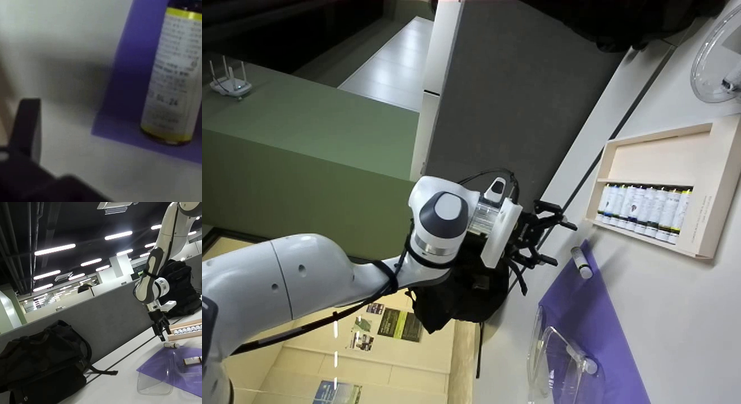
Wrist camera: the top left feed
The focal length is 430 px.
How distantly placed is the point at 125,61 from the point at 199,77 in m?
0.037

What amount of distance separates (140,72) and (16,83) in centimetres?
5.9

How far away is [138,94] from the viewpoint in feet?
0.698

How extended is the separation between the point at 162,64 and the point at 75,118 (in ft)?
0.170

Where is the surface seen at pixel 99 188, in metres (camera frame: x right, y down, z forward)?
(-0.001, 0.044, 0.225)

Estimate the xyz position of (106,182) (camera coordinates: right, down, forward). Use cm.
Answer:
(0.2, 4.1, 22.5)

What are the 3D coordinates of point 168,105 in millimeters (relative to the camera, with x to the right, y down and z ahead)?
(29, 2, 190)

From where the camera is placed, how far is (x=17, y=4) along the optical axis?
0.193 meters

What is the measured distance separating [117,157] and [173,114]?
0.148 feet

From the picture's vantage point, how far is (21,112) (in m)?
0.142

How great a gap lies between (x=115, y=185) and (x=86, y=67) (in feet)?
0.208

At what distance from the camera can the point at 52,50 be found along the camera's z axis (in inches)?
7.93

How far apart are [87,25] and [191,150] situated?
8.3cm

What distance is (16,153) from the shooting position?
117 millimetres

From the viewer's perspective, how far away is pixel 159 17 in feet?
0.664

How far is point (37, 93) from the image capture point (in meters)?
0.207

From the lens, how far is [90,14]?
19.9 cm

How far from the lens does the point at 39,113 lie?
0.145 m
